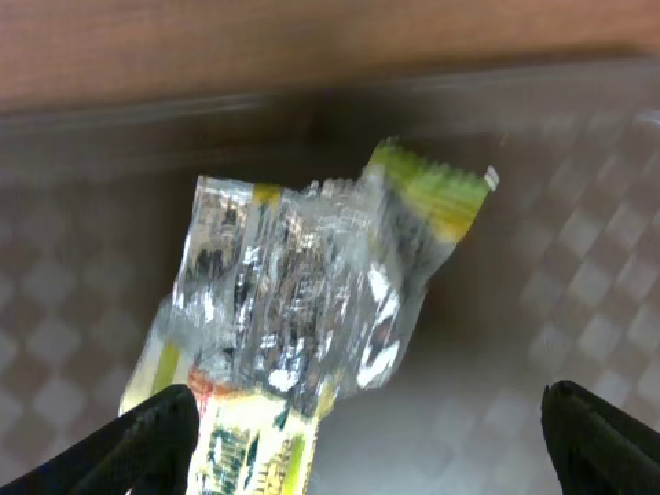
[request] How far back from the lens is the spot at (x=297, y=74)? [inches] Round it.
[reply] 6 in
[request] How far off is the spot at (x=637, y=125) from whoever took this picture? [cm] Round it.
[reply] 15 cm
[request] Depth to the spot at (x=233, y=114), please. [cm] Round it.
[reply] 15 cm
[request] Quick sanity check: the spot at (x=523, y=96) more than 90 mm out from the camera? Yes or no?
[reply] yes
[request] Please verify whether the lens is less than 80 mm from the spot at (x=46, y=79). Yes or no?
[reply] no
